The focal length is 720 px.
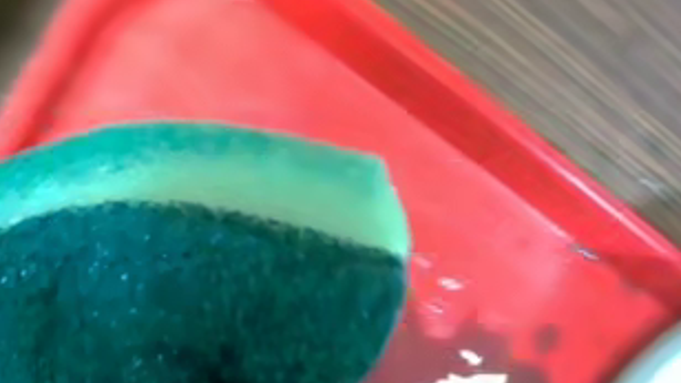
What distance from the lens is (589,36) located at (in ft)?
0.897

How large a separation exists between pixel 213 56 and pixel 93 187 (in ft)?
0.469

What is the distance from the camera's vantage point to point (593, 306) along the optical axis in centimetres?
28.8

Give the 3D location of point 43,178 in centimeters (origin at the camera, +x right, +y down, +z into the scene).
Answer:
(-3.1, -0.2, 7.2)

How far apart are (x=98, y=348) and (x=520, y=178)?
0.202 meters

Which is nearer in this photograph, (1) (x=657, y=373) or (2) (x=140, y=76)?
(2) (x=140, y=76)

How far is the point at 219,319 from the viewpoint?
75 millimetres

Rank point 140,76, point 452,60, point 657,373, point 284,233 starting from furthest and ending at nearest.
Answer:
point 657,373
point 452,60
point 140,76
point 284,233

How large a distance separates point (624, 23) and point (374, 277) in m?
0.234

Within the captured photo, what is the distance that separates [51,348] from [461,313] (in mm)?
203

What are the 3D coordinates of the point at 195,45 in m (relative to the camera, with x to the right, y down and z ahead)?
(-0.042, -0.042, 0.205)

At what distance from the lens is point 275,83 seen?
217mm

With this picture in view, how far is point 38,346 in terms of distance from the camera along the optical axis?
7.3cm

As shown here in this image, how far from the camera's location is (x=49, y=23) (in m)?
0.188

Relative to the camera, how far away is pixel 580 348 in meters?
0.289

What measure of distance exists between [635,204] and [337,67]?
0.449 feet

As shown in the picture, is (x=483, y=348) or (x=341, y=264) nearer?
(x=341, y=264)

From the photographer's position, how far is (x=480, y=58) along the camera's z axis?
254 mm

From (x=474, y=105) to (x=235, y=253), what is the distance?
0.560ft

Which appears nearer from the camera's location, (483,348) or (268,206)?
(268,206)

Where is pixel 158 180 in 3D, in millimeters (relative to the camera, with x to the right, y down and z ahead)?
(-19, -1, 72)

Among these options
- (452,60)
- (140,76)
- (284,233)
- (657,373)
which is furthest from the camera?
(657,373)

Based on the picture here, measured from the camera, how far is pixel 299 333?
78 millimetres
